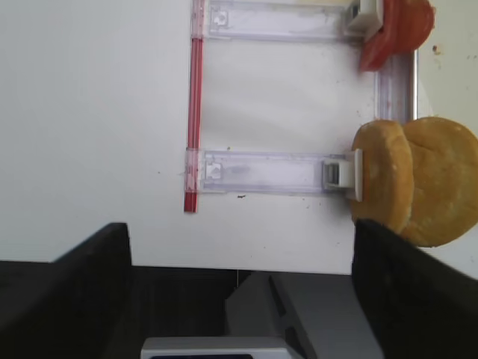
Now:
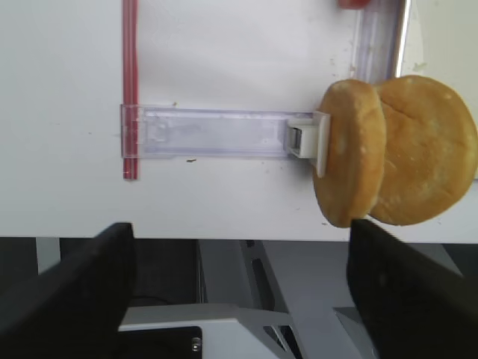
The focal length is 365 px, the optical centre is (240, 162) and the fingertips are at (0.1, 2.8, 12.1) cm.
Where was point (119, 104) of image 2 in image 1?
[184, 148]
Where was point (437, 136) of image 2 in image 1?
[455, 161]
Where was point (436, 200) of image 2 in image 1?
[463, 217]
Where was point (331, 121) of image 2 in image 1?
[363, 155]
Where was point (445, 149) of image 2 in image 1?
[463, 171]
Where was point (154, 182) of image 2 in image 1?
[210, 215]
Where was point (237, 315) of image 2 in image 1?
[285, 346]
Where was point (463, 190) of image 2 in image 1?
out of view
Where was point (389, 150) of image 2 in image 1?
[416, 178]
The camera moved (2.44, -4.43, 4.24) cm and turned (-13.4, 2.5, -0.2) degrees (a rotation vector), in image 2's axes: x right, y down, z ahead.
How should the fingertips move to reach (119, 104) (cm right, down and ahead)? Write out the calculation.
Same point in image 1: (184, 148)
Lens distortion: small
Without the rotation = (184, 148) rotated by (13.4, -2.5, 0.2) degrees = (165, 59)
Shift in x = 165 - 119 = 46 px
Pixels from centre = 165 - 240 = -75 px
Depth = (focal length * move right - pixels from centre * move ahead) / shift = (365 * 2.44 - (-75) * 4.24) / 46 = (890.6 - (-318)) / 46 = 1208.6 / 46 = 26.3 cm
Right of the camera = (x - centre x) * depth / focal length = (119 - 240) * 26.3 / 365 = -8.7 cm
Down from the camera = (y - centre y) * depth / focal length = (104 - 162) * 26.3 / 365 = -4.2 cm
From the fingertips = (right, down, depth) - fingertips = (-8.7, -4.2, 26.3) - (0.1, 2.8, 12.1) = (-8.8, -7.0, 14.2) cm
Between the fingers? no
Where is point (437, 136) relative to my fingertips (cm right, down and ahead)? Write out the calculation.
Same point in image 1: (455, 161)
Lens distortion: small
Without the rotation = (455, 161) rotated by (13.4, -2.5, 0.2) degrees = (440, 76)
Shift in y = 76 - 136 = -60 px
Pixels from centre = 76 - 162 = -86 px
Depth = (focal length * move down - pixels from centre * move ahead) / shift = (365 * (-4.43) - (-86) * 4.24) / (-60) = (-1616.95 - (-364.64)) / (-60) = -1252.31 / (-60) = 20.9 cm
Right of the camera = (x - centre x) * depth / focal length = (437 - 240) * 20.9 / 365 = 11.3 cm
Down from the camera = (y - centre y) * depth / focal length = (136 - 162) * 20.9 / 365 = -1.5 cm
From the fingertips = (right, down, depth) - fingertips = (11.3, -1.5, 20.9) - (0.1, 2.8, 12.1) = (11.2, -4.3, 8.8) cm
Between the fingers? no
